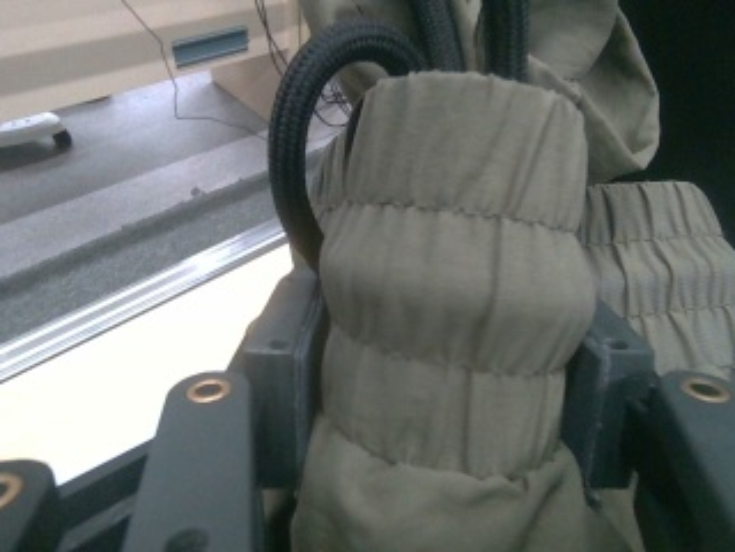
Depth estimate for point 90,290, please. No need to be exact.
about 120 centimetres
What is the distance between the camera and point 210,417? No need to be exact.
about 7 centimetres
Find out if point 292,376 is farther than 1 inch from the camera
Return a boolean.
true
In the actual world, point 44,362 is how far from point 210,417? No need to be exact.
about 39 centimetres
